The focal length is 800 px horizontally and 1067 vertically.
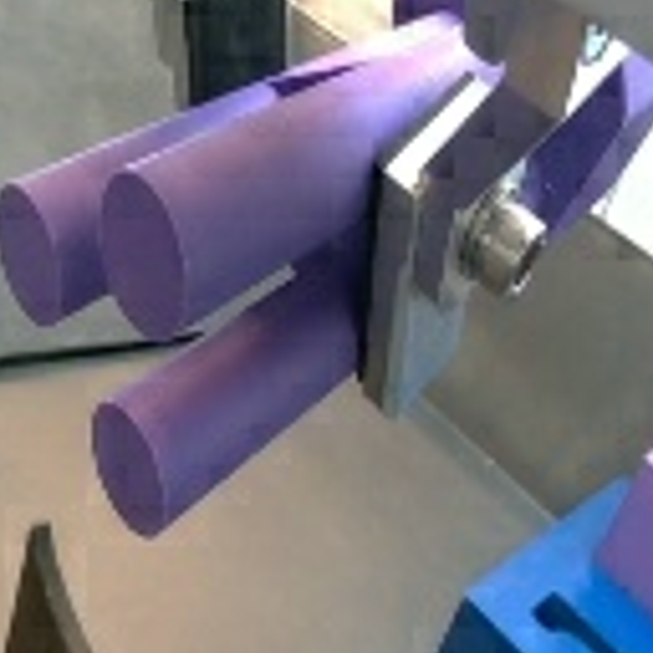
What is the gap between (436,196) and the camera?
0.11 m

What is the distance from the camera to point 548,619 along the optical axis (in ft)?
1.26

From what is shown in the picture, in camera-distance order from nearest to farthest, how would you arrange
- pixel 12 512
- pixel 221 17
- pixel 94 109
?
1. pixel 221 17
2. pixel 12 512
3. pixel 94 109

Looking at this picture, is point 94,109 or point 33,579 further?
point 94,109

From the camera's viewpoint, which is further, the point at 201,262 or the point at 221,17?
the point at 221,17

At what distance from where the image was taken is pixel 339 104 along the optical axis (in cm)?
11.0

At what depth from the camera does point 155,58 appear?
0.55 metres

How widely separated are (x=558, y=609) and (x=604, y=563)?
5.2 cm

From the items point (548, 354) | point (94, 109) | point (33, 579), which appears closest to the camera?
point (33, 579)

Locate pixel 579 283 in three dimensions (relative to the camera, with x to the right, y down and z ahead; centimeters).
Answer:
(17.8, -2.2, 58.0)

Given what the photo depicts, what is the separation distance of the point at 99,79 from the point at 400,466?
26.9 centimetres

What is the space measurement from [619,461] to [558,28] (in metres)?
0.50

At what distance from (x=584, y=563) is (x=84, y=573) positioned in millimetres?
253

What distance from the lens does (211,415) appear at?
106 mm

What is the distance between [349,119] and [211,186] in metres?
0.02

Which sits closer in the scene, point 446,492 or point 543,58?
point 543,58

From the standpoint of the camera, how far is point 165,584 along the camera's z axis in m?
0.35

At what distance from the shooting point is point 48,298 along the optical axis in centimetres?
10.8

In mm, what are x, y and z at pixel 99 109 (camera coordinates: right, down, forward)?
(-142, -101, 499)

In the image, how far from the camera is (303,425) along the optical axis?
51.4 centimetres

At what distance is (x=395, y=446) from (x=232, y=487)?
0.503 feet

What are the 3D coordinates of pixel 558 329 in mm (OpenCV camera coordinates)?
(165, 2, 582)

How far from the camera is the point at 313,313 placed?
120 mm
